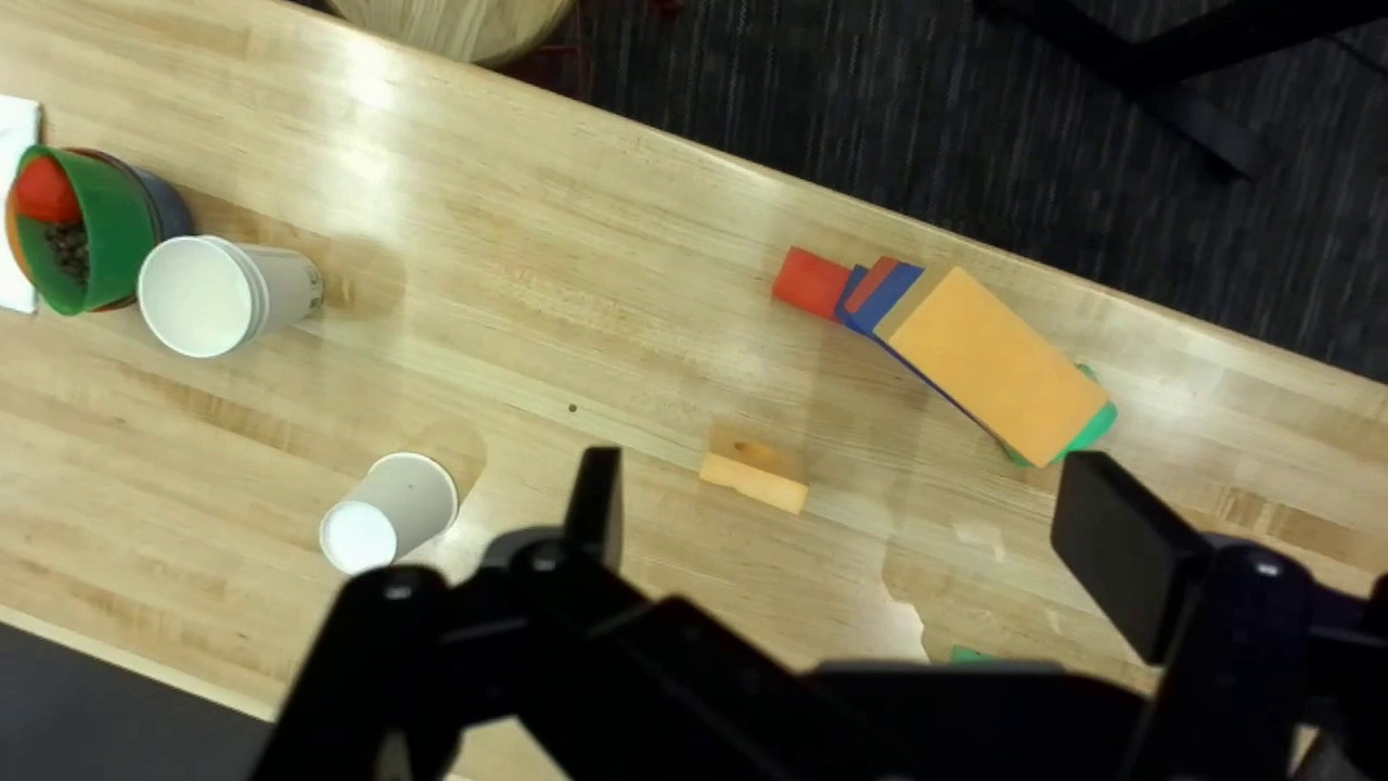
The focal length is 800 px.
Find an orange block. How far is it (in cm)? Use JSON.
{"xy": [951, 329], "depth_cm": 28.6}
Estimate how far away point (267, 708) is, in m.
0.737
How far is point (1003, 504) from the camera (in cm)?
62.2
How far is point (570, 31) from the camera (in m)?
1.520
